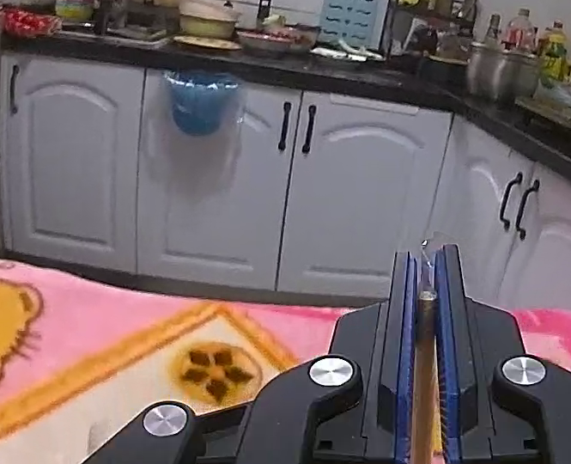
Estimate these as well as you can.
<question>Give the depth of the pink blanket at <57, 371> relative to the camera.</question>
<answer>454 millimeters</answer>
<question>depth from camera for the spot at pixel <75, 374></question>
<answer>456 millimeters</answer>
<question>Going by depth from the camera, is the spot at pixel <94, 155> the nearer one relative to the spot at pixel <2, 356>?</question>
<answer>no</answer>
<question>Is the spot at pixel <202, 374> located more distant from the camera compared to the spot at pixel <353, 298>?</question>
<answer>no</answer>
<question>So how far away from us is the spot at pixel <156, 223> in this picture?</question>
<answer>1438 millimeters</answer>
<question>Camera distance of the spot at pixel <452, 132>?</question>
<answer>1338 millimeters</answer>
